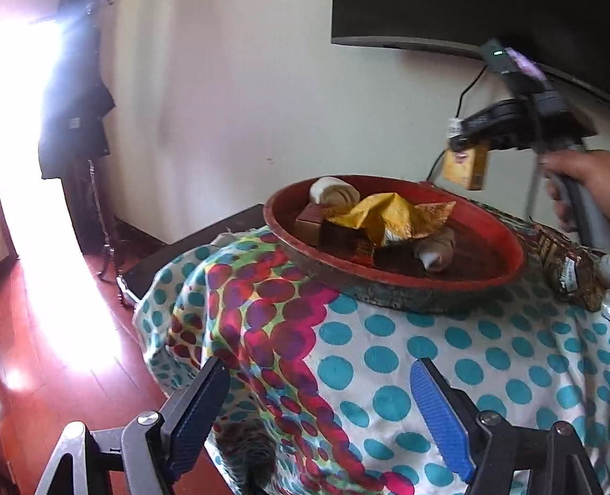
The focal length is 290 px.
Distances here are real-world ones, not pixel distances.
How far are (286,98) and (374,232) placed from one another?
22.80 inches

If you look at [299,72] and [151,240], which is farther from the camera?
[151,240]

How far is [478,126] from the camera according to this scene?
0.738 feet

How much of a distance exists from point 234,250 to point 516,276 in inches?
11.72

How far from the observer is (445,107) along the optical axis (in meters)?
0.490

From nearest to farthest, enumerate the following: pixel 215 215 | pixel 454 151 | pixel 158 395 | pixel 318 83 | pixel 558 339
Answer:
pixel 558 339
pixel 454 151
pixel 318 83
pixel 158 395
pixel 215 215

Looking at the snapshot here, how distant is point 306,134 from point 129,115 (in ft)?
3.918

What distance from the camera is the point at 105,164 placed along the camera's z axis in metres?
1.691

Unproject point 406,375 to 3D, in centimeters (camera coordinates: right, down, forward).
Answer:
(6.8, 8.5, 16.8)

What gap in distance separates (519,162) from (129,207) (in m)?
1.992

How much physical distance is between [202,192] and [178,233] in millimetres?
362

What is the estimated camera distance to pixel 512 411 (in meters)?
0.130

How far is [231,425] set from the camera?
1.016ft

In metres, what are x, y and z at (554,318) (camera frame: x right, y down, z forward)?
(0.268, 0.067, 0.210)

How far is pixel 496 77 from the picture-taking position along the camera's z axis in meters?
0.396

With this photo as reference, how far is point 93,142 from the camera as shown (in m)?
0.822

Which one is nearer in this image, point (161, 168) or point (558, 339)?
point (558, 339)

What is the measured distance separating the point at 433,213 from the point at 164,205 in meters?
1.335

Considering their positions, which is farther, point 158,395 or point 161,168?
point 161,168

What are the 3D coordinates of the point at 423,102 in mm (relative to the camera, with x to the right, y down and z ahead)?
(245, -319, 513)

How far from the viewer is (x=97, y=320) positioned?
3.388ft

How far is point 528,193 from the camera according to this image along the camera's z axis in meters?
0.447

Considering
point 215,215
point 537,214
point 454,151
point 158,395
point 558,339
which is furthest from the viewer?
point 215,215
